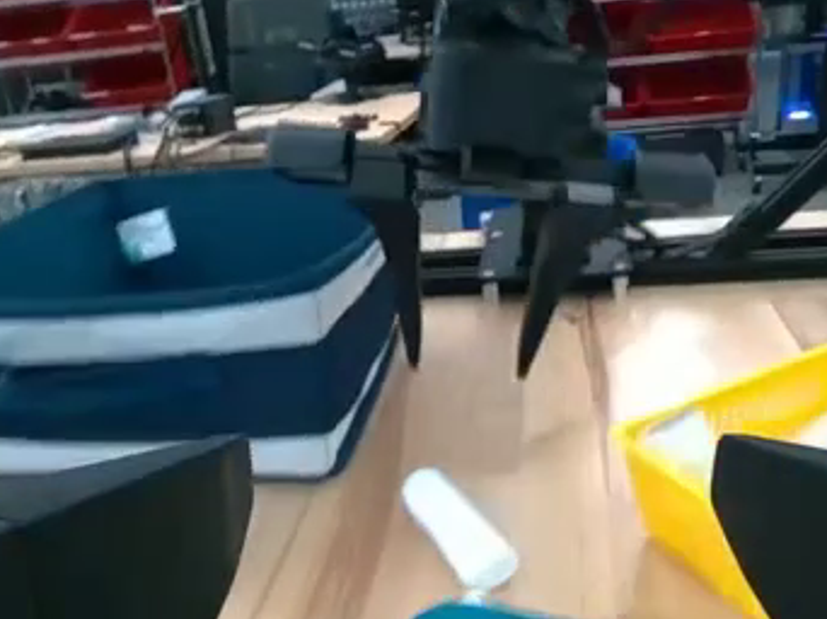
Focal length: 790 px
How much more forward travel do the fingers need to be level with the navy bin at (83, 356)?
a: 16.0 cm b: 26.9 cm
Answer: b: 26.9 cm
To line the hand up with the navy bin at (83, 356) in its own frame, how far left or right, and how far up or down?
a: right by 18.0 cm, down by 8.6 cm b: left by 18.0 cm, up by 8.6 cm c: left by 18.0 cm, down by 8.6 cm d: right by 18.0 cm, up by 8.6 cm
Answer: c: left by 18.0 cm, down by 8.6 cm
